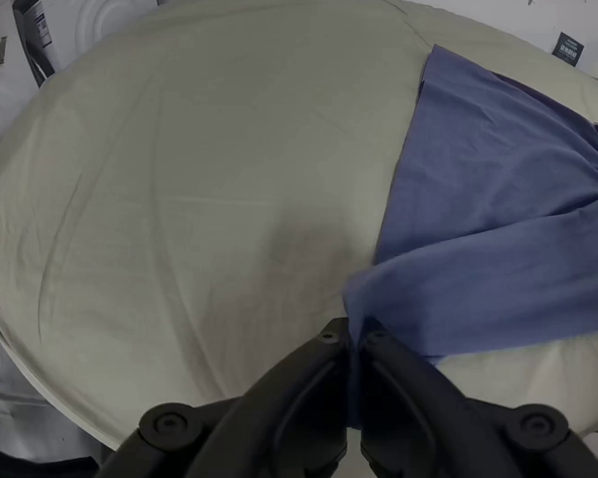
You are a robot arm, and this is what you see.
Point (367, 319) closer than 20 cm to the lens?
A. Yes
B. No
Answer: A
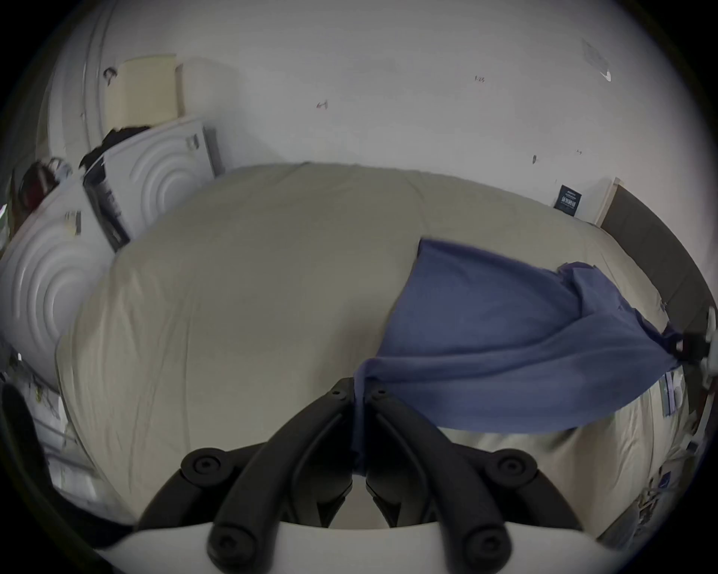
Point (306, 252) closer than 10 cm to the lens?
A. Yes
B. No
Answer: B
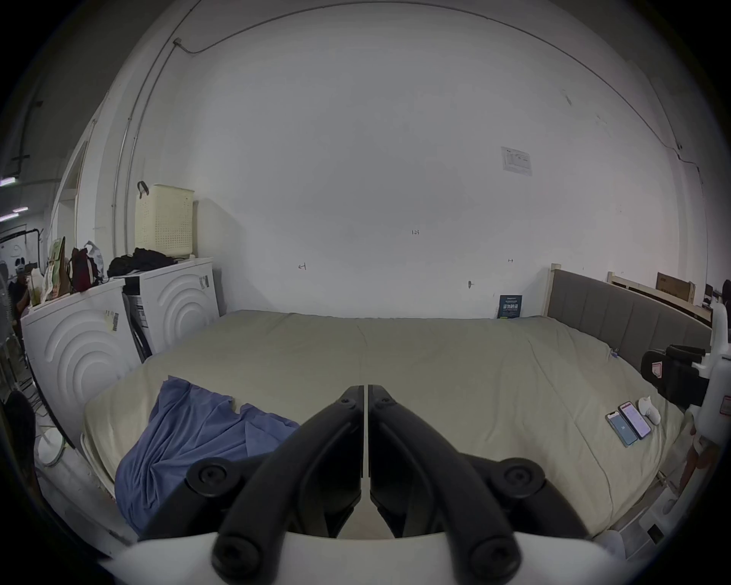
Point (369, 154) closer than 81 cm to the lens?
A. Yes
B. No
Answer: B
